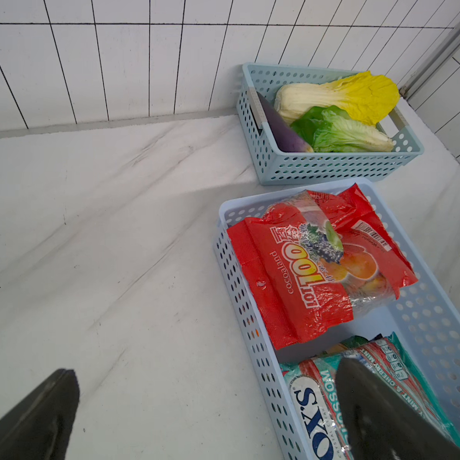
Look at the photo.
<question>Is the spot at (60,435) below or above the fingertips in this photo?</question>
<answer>below</answer>
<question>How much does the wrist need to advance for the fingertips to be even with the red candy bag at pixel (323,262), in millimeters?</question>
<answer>154 mm</answer>
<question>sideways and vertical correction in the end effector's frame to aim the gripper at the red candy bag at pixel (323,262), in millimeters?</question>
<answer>130 mm right, 54 mm down</answer>
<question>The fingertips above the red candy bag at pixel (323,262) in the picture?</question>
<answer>no</answer>
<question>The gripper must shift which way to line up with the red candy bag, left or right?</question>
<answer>right</answer>
